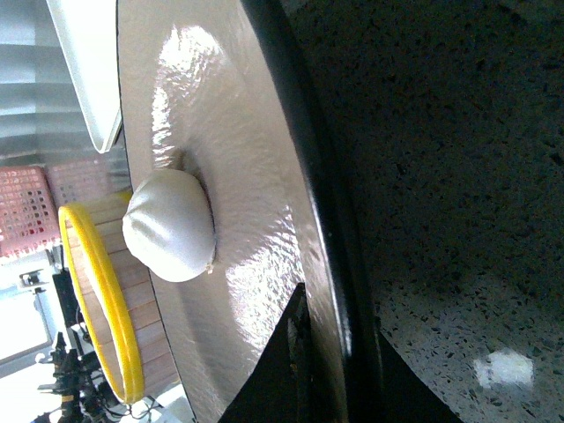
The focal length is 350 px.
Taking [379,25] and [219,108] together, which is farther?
[219,108]

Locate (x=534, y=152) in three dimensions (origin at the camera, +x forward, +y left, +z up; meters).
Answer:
(0.077, -0.056, 0.014)

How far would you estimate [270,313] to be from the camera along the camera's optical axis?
5.24 inches

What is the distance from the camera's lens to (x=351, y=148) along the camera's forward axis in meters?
0.117

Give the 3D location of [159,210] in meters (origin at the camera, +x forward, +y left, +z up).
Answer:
(0.148, 0.052, 0.002)

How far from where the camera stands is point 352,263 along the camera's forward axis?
56 mm

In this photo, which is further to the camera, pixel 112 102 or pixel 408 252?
pixel 112 102

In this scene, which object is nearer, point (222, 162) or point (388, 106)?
point (388, 106)

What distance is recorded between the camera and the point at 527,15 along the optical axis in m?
0.073

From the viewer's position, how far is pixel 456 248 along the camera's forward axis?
9.8cm

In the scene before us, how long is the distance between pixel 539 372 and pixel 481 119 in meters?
0.066

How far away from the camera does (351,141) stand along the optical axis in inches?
4.56

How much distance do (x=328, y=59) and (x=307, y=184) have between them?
3.04 inches

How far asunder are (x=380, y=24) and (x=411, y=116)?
28 millimetres

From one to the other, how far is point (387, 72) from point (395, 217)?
0.142 ft

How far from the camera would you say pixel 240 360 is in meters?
0.164

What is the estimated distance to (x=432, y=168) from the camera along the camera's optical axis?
9.7 centimetres

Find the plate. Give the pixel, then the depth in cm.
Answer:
(233, 132), 12.3 cm
